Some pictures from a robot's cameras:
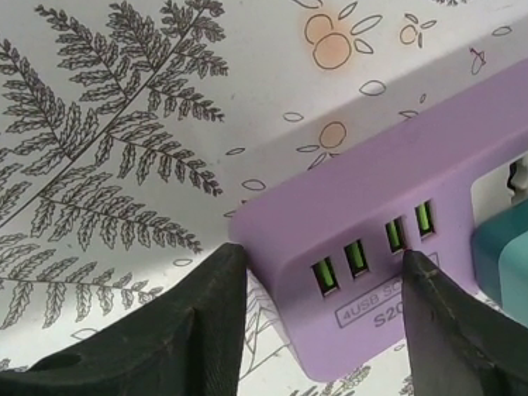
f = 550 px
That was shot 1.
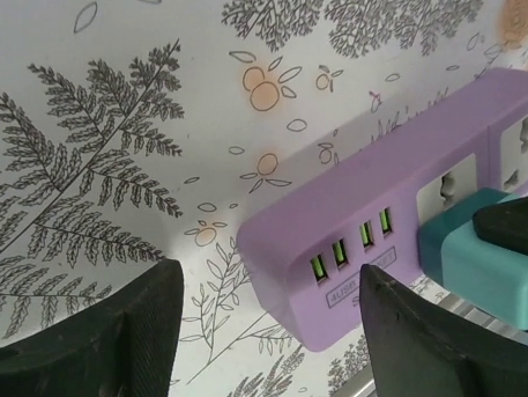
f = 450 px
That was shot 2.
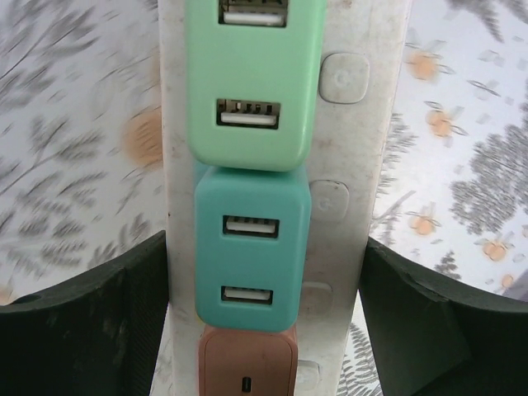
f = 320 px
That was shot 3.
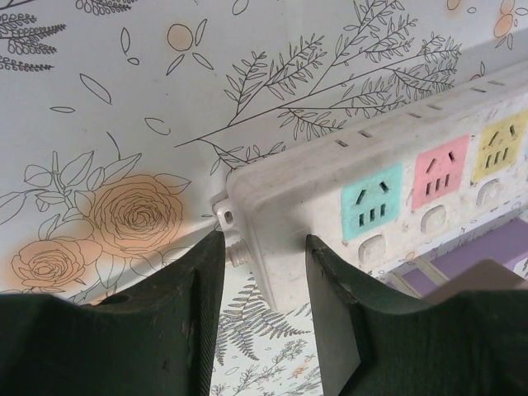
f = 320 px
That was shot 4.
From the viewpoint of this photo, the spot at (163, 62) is 11.9cm away.
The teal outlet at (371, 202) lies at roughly 15.5cm from the camera.
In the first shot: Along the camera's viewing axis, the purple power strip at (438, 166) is 14.0cm out.
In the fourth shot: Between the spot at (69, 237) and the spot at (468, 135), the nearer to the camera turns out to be the spot at (69, 237).
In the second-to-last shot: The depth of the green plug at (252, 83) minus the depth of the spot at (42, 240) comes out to -11.0cm.
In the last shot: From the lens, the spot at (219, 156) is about 14.6cm away.
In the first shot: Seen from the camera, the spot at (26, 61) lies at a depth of 12.2cm.
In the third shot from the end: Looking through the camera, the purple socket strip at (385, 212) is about 16.4cm away.
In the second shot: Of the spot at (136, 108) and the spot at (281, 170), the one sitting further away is the spot at (281, 170).
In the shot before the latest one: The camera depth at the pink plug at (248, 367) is 8.9cm.
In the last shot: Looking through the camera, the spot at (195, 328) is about 9.9cm away.
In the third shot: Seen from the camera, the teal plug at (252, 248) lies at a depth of 7.3cm.
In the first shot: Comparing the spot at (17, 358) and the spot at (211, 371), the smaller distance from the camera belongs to the spot at (211, 371).
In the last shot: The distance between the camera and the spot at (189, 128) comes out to 13.4cm.
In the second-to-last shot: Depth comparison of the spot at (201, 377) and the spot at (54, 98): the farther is the spot at (54, 98).
